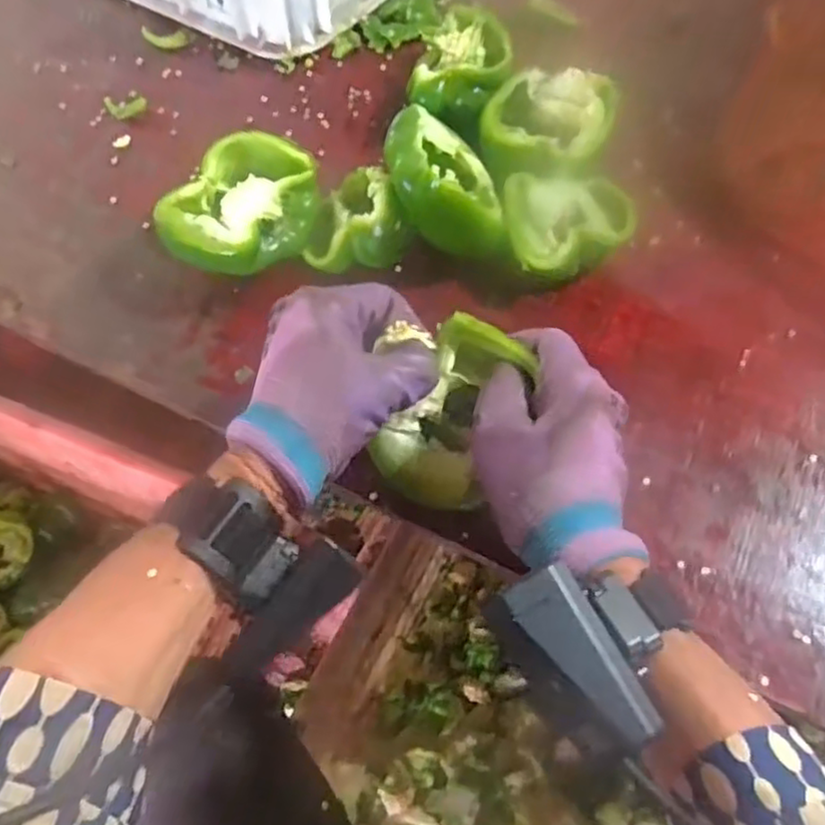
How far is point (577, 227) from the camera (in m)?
0.424
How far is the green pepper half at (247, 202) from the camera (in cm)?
44.1
